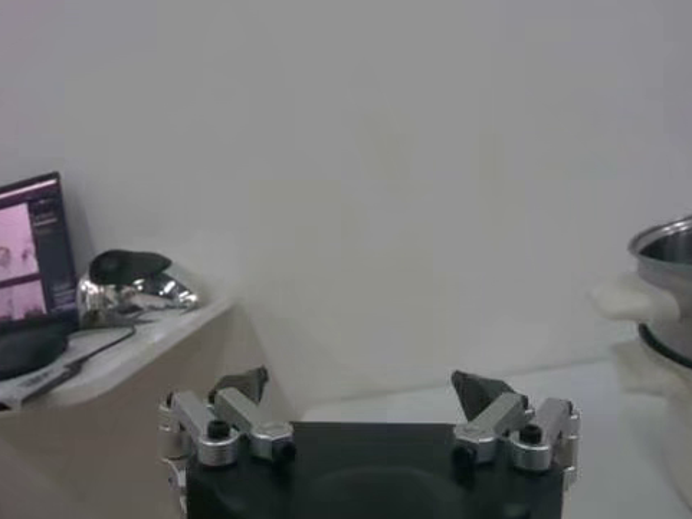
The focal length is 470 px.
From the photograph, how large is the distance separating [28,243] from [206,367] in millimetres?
350

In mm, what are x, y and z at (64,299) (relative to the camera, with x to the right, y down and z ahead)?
(-448, 64, 744)

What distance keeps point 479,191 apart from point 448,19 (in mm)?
239

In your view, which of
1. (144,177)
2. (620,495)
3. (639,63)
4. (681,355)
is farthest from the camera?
(144,177)

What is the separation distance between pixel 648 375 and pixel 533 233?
35.6 cm

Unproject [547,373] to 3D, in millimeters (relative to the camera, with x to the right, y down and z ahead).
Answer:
(291, 164, 683)

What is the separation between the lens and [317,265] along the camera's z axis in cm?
73.6

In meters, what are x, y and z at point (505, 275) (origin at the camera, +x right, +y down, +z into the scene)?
(0.233, 0.023, 0.691)

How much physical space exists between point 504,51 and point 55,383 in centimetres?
66.0

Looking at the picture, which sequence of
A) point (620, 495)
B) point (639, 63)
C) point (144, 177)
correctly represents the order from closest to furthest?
point (620, 495)
point (639, 63)
point (144, 177)

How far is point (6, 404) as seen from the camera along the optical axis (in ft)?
1.304

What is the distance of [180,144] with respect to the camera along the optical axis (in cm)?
73.9

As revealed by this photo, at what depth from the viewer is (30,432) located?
34.59 inches

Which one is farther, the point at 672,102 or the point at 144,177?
the point at 144,177

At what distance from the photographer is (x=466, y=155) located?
0.673 meters

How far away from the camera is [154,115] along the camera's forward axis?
737mm

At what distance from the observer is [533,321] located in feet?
2.279

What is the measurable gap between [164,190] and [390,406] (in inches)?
19.19

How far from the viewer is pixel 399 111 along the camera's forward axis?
26.67 inches

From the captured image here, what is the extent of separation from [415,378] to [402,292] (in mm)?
139

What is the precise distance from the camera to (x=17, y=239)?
76.1cm

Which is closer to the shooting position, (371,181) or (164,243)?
(371,181)
